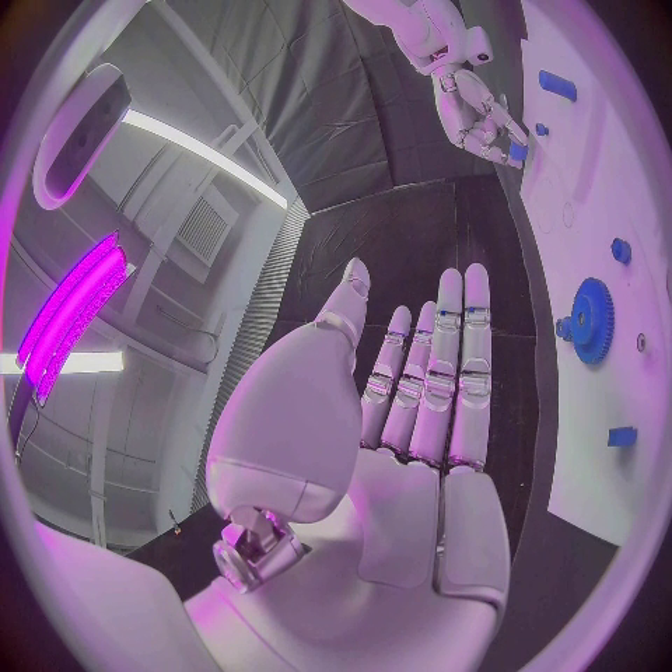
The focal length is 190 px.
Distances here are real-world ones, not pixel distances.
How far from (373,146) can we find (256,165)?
1.941 meters

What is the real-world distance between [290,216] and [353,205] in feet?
2.463

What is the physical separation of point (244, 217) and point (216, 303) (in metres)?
1.010

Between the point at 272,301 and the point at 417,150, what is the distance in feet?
4.191

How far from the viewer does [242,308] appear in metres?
1.551

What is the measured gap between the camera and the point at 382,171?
1.033m

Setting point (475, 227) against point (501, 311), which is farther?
point (475, 227)

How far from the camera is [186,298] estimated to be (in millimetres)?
1556

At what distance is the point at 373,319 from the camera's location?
817 mm

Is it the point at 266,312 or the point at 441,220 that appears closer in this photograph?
the point at 441,220

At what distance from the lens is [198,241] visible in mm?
1613

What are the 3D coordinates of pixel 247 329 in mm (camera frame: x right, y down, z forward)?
(-705, -55, 1350)

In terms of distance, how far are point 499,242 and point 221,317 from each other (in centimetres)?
210.8

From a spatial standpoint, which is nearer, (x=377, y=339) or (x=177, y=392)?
(x=377, y=339)

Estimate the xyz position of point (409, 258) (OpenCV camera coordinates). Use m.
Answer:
(0.334, -0.305, 0.831)

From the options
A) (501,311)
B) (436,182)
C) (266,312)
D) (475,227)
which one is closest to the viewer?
(501,311)

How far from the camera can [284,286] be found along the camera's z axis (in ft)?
4.141

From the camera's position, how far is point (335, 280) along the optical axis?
101.9 cm

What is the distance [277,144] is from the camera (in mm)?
1015

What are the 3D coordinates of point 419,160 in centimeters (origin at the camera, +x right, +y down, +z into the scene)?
(51.7, -92.0, 95.0)

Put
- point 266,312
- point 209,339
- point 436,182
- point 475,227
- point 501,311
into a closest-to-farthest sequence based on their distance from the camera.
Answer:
point 501,311 → point 475,227 → point 436,182 → point 266,312 → point 209,339

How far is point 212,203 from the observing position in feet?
5.517

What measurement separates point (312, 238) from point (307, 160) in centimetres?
45.8
